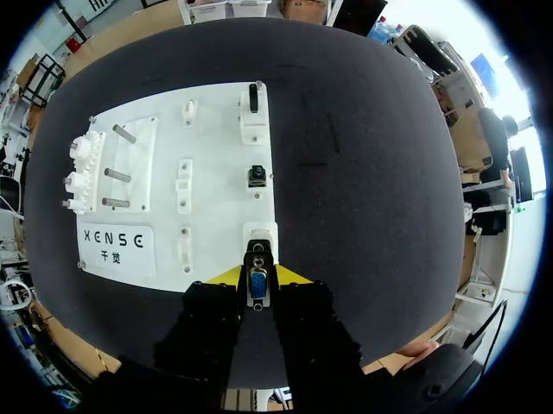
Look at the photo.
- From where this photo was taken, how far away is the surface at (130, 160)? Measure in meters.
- It's about 0.173 meters away.
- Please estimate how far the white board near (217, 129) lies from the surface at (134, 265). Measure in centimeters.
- They're about 18.8 centimeters apart.
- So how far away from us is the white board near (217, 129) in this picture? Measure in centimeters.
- About 19.0 centimeters.
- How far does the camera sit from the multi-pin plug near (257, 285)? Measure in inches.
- Roughly 3.8 inches.
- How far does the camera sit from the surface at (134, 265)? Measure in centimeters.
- 16.6 centimeters.
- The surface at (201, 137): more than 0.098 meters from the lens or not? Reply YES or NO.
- YES
